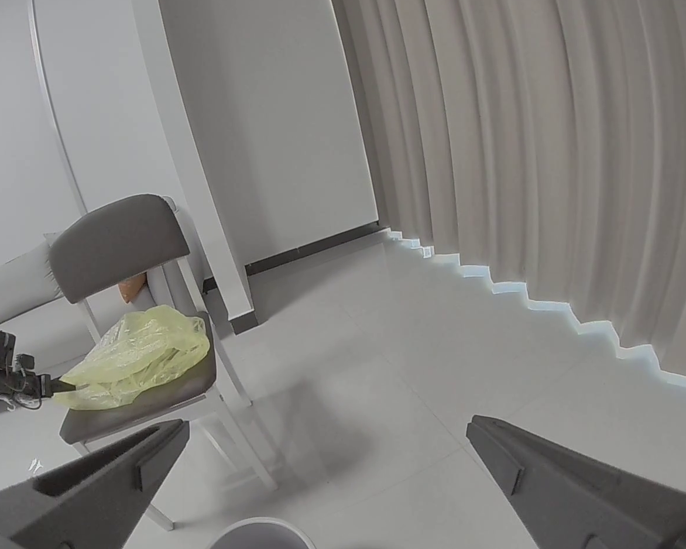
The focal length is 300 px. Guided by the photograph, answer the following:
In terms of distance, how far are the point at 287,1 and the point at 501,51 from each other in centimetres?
159.3

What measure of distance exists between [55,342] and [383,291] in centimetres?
172.3

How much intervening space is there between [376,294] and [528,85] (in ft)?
3.766

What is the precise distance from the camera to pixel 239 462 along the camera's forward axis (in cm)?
81.8

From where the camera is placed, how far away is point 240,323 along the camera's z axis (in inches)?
58.69

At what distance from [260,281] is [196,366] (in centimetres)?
150.7

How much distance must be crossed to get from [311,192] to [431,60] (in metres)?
1.187

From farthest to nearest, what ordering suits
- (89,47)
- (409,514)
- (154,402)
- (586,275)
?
(89,47), (586,275), (409,514), (154,402)

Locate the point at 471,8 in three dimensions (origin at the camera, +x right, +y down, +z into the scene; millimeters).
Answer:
(501, -997, 871)

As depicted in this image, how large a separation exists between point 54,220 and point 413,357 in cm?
237.3

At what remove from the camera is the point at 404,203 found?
6.378 feet

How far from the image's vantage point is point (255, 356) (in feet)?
4.280

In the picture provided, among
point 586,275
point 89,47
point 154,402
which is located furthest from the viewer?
point 89,47

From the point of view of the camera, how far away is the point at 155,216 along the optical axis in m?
0.720

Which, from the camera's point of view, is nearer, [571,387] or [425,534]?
[425,534]

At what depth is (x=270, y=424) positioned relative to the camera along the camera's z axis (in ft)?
3.095

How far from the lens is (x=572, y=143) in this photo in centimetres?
83.9

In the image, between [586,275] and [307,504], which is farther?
[586,275]

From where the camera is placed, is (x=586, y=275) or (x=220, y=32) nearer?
(x=586, y=275)

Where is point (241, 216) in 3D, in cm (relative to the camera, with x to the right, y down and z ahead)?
(-70.5, -40.7, 202.1)

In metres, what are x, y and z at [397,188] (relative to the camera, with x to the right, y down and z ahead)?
(0.360, -0.563, 1.933)

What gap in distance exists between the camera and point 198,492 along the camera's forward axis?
726 mm

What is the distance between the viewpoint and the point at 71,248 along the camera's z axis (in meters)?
0.634
